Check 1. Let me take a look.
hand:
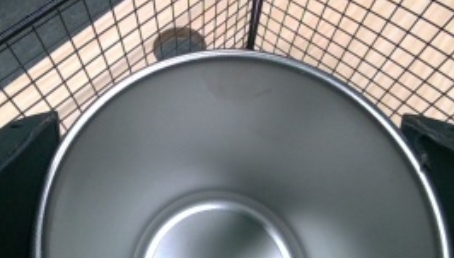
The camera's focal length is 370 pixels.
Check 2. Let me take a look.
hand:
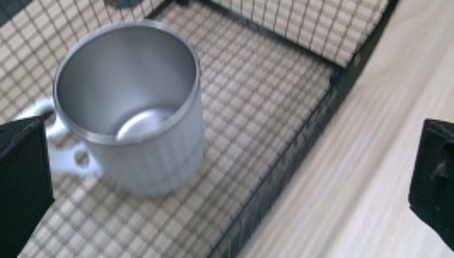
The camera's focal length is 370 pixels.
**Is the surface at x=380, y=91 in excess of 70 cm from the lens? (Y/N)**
N.

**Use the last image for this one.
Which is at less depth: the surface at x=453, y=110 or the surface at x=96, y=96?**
The surface at x=96, y=96.

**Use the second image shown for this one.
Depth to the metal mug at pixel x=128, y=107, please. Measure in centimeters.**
30.7 cm.

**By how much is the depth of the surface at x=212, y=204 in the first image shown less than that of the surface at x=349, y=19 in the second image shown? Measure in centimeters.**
26.4 cm.

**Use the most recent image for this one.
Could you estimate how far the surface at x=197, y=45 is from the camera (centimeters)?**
36.1 cm.

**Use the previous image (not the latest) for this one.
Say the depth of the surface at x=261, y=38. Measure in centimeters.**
35.4 cm.

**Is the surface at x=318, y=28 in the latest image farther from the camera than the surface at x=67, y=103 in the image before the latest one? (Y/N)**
Y.

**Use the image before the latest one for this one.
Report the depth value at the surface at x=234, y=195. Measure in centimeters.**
11.0 cm.

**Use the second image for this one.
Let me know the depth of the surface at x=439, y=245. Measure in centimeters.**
27.8 cm.

